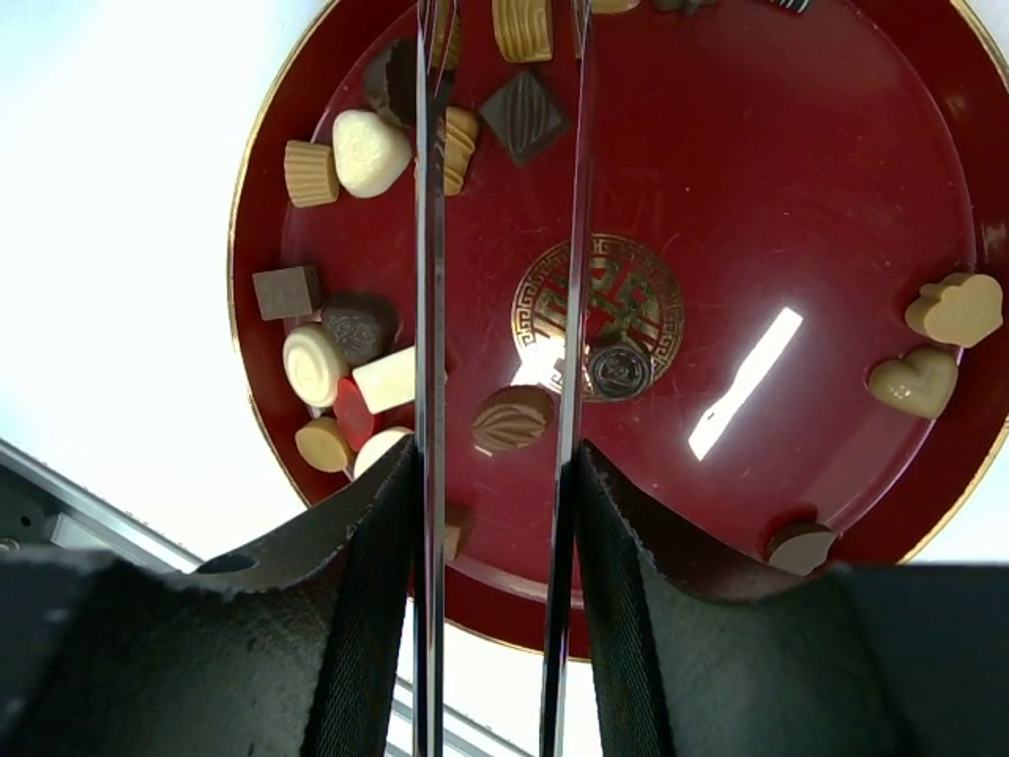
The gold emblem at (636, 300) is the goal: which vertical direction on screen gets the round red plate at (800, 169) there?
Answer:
Down.
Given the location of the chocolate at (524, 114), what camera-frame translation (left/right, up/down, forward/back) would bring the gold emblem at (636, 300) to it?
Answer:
Left: 4.6 cm, then up: 6.5 cm, then back: 2.5 cm.
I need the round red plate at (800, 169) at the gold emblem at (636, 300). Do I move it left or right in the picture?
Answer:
Left.
